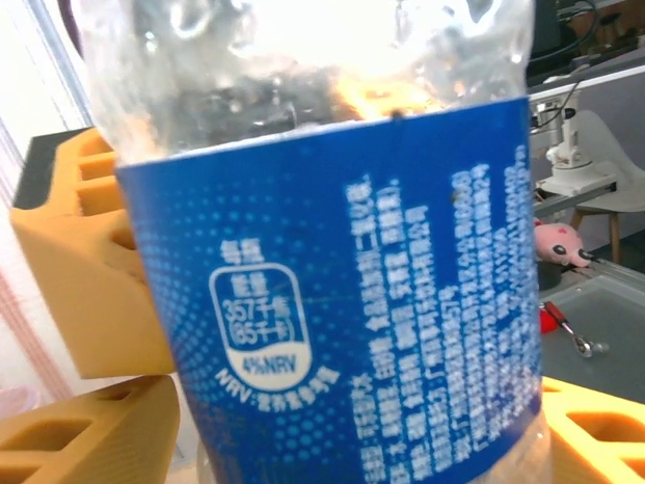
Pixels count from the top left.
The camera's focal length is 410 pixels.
Which is nearer to the camera, would you say: the point at (599, 128) or the point at (529, 229)?

The point at (529, 229)

